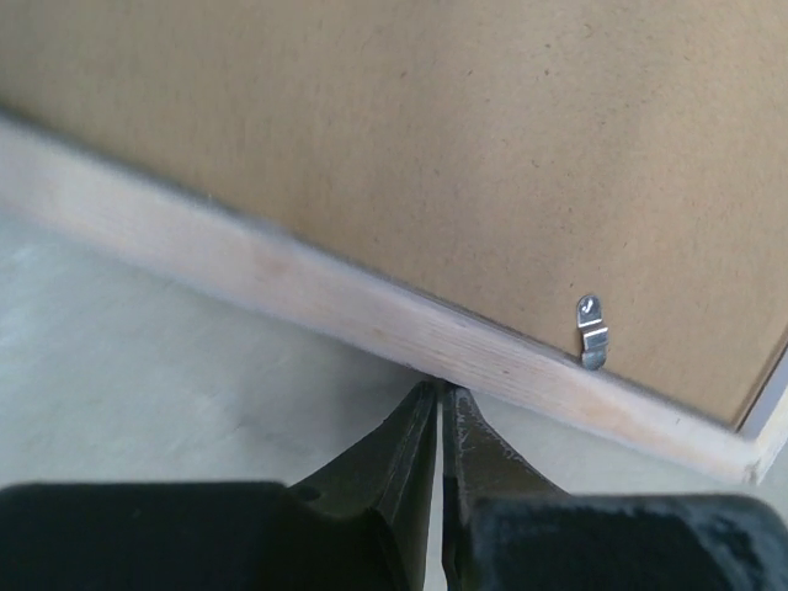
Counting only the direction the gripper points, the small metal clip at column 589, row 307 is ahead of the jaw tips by 1.1 inches.
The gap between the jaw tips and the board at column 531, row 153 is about 2.7 inches.
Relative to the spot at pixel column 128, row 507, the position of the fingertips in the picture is higher.
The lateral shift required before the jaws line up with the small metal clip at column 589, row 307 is 1.8 inches to the right.
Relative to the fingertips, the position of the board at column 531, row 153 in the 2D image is higher.
